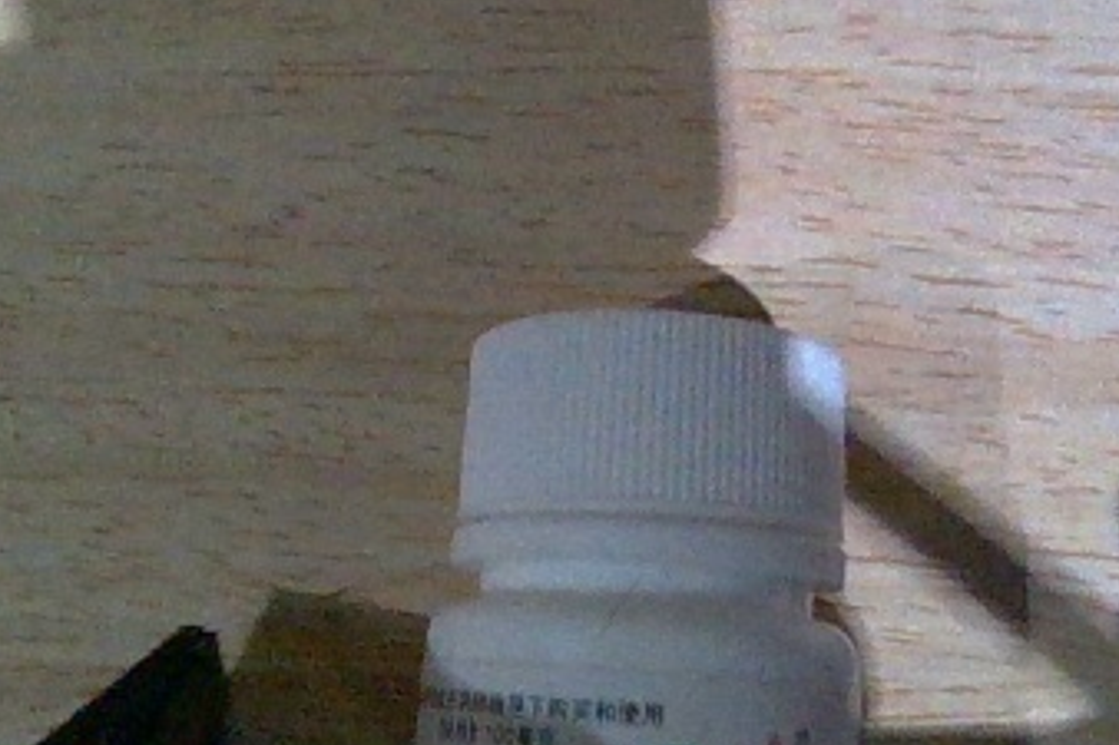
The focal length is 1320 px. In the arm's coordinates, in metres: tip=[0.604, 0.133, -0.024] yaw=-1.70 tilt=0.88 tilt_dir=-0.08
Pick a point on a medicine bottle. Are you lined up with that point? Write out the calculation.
Medicine bottle: at (637, 733)
Spot straight below the gripper: (707, 679)
Error right in the picture: about -0.005 m
Error up in the picture: about -0.006 m
Picture right, in the arm's axes = (cos(yaw), sin(yaw)) = (cos(-1.70), sin(-1.70)) = (-0.129, -0.992)
Picture up, in the arm's axes = (-sin(yaw), cos(yaw)) = (0.992, -0.129)
Move = error right * picture right + error up * picture up = -0.005 * (-0.129, -0.992) + (-0.006) * (0.992, -0.129) = (-0.005, 0.006) m
New position = tip + move = (0.604, 0.133) + (-0.005, 0.006) = (0.599, 0.139) m
Distance to move = sqrt((-0.005)^2 + 0.006^2) = 0.008 m
Lined up (within 0.02 m)? 0.008 < 0.02, so yes
